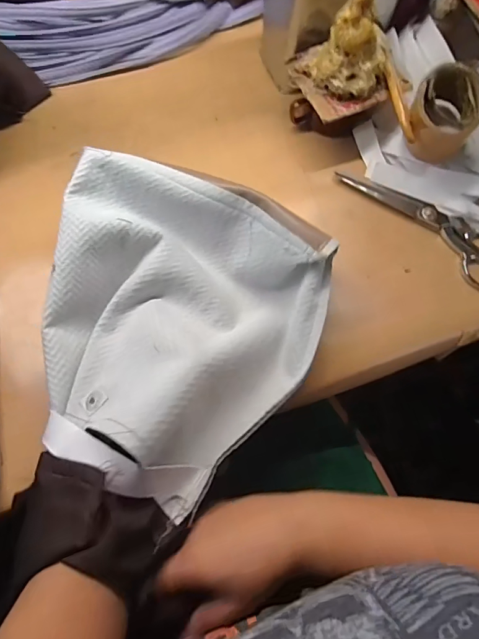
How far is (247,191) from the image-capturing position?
38.5 centimetres

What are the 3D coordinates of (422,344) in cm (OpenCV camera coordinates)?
(20.7, 2.6, 45.4)

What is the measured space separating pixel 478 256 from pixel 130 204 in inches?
15.89

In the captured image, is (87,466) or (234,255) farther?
(234,255)

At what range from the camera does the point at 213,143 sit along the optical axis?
0.524 m

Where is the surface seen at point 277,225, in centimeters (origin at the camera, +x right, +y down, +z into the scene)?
(3.7, -9.2, 37.4)

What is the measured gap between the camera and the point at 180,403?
30.1 centimetres

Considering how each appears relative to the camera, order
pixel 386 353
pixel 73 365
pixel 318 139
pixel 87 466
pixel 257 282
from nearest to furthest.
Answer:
pixel 87 466 < pixel 73 365 < pixel 257 282 < pixel 386 353 < pixel 318 139

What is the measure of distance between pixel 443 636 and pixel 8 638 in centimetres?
24.0

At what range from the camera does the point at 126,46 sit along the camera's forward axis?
0.556 meters

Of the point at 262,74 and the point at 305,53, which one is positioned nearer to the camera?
the point at 305,53

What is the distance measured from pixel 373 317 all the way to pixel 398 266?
67 millimetres

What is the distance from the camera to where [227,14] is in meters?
0.573

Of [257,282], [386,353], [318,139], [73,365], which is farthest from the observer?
[318,139]

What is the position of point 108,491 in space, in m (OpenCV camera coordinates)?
(-0.090, 0.116, 0.283)

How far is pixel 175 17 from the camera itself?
0.561 meters

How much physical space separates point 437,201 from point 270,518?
0.413m

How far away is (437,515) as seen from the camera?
0.960 feet

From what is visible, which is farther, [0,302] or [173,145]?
[173,145]

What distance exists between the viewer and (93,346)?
0.372 m

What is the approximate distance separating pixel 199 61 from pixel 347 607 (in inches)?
25.23

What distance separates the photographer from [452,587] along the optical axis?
216 mm

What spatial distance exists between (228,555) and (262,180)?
0.412 m
